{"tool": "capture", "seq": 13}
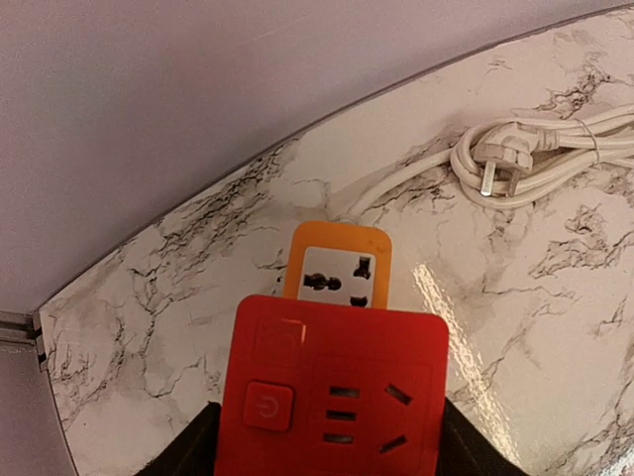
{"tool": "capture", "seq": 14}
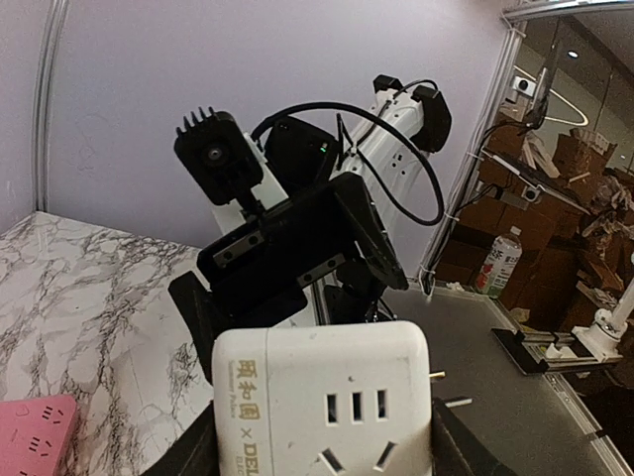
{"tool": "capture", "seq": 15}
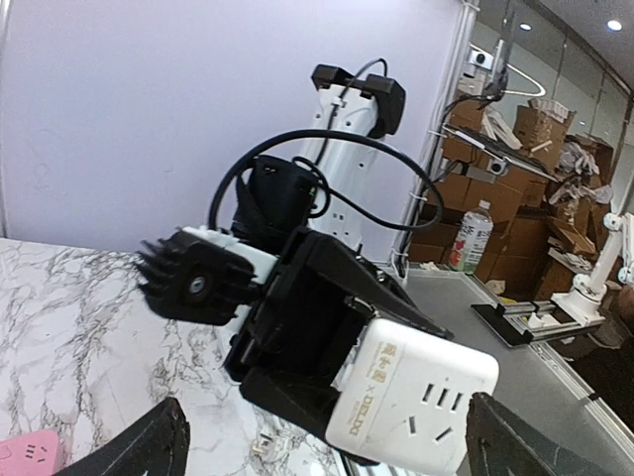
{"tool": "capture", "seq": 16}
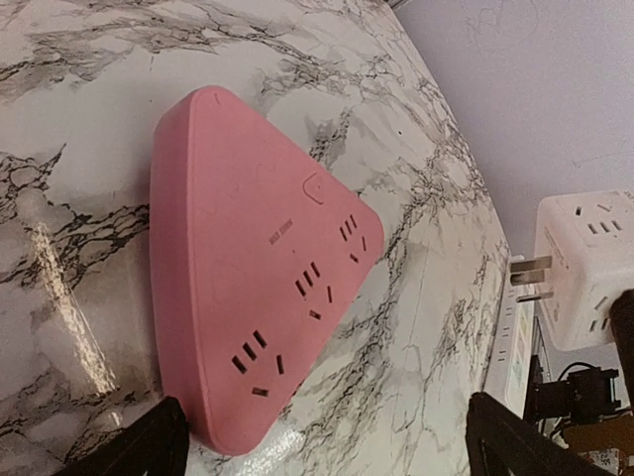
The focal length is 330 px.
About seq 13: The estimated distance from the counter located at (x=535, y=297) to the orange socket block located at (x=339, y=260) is 11.9 cm.
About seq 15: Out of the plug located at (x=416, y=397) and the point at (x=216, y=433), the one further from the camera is the point at (x=216, y=433).
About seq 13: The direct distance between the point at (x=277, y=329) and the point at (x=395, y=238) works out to 12.7 cm.
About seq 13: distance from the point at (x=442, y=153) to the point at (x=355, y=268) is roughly 10.5 cm
